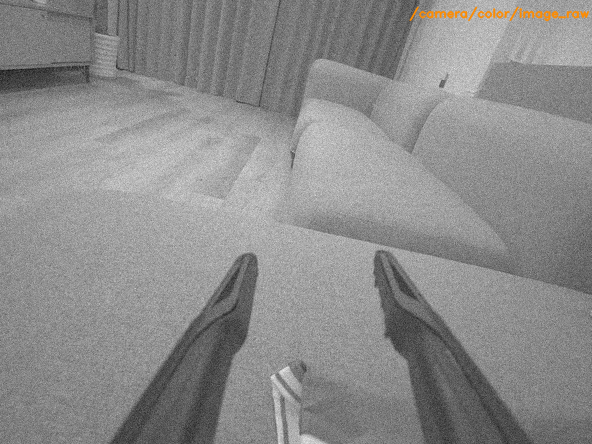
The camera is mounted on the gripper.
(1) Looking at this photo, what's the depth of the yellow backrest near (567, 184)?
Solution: 68 cm
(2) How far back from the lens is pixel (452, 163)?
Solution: 120 cm
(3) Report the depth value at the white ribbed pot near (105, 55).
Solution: 280 cm
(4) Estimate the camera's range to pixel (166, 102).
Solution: 269 cm
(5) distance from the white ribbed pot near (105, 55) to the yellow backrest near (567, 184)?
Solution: 348 cm
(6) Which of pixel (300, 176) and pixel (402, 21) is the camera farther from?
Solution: pixel (402, 21)
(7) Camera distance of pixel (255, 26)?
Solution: 334 cm
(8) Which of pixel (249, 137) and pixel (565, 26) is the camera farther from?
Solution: pixel (249, 137)
